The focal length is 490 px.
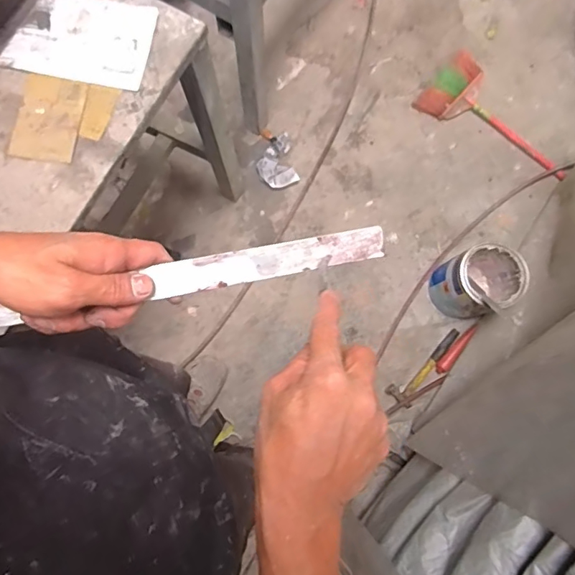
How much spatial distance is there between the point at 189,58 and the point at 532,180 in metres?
1.173

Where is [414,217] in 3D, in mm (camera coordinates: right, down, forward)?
(376, -208, 1469)

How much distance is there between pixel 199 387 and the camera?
129.8 cm

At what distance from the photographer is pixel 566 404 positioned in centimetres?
75.9

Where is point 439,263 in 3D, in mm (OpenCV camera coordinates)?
(441, -72, 1445)

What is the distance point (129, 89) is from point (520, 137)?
4.098ft

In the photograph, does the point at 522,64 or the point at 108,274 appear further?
the point at 522,64

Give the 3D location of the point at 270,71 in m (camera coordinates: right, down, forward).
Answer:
(-0.055, -0.674, 1.501)

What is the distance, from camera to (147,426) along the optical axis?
349 mm

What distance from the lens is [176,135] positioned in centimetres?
116.8

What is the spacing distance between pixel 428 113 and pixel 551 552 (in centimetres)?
122.8

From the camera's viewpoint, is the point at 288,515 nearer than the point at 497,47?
Yes

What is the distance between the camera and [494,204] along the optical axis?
4.937ft

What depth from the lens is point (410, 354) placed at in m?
1.387

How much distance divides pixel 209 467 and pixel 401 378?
3.334ft

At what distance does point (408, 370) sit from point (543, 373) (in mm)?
558

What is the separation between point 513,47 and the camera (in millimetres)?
1617

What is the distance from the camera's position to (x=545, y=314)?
1.304 metres

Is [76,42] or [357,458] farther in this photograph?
[76,42]

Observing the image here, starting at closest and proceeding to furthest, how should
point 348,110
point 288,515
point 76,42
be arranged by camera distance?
1. point 288,515
2. point 76,42
3. point 348,110

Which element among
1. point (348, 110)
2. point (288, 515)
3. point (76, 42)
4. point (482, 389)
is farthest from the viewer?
point (348, 110)

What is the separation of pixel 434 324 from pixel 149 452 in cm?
119.8

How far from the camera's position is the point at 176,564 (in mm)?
302
